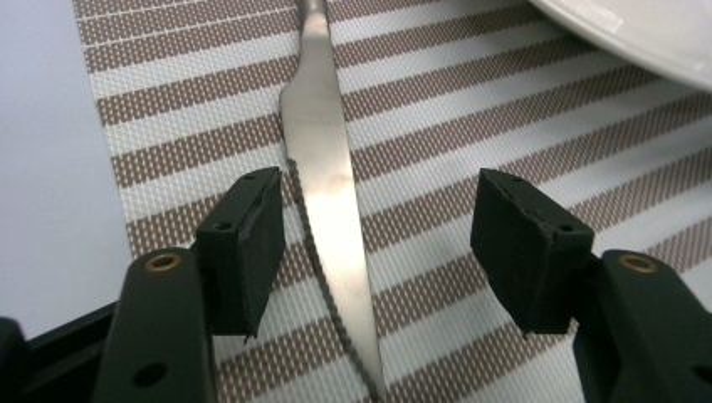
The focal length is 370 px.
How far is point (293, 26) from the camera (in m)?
0.141
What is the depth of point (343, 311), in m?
0.101
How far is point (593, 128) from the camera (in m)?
0.141
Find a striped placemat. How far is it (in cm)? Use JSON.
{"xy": [477, 89], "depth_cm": 14.0}
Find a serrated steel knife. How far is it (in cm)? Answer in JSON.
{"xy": [309, 98], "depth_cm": 12.6}
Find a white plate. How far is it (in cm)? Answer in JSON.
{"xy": [655, 31], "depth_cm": 15.8}
